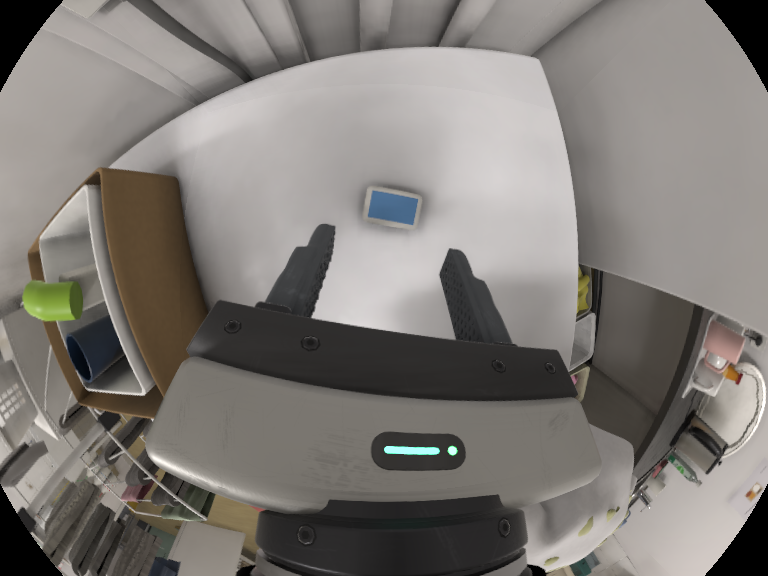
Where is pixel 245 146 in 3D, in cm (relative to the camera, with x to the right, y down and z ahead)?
(-11.6, -11.9, 17.4)

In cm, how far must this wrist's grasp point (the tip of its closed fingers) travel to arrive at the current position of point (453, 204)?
8.5

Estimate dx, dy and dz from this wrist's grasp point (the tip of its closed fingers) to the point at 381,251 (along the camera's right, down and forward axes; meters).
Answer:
(-0.006, -0.007, 0.055)

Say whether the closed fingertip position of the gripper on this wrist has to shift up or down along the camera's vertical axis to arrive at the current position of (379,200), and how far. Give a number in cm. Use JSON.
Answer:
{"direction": "up", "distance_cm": 4.1}

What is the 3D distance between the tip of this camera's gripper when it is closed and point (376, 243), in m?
0.055

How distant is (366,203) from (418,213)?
0.127 ft

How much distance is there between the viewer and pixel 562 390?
0.199 feet

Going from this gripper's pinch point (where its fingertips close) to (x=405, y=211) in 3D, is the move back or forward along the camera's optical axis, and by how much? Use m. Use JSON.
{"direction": "forward", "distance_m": 0.031}

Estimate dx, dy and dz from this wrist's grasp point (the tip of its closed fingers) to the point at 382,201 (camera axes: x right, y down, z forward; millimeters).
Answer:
(-5, -40, 28)

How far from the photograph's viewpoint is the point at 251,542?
6.072 ft

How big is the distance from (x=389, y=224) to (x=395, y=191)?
2.5 cm

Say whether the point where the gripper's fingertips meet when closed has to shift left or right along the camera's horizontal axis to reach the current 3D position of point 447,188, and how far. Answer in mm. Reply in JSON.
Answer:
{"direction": "right", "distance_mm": 48}

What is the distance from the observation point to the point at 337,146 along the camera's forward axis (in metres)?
0.181

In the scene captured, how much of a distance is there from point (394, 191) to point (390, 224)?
0.025 m

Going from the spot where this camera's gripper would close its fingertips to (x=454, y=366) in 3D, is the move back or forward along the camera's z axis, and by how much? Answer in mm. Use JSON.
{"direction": "back", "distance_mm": 89}

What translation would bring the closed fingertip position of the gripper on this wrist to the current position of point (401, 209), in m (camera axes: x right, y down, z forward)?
(0.009, -0.035, 0.031)

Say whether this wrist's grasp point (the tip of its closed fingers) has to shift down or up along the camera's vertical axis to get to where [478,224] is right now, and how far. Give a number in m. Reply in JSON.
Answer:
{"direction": "up", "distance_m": 0.032}

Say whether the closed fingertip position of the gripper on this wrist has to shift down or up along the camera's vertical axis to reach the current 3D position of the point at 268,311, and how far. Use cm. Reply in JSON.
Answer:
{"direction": "down", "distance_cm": 2.8}

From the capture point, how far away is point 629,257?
0.635 ft

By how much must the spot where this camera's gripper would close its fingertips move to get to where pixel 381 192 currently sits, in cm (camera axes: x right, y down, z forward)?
(-0.5, -4.7, 2.7)
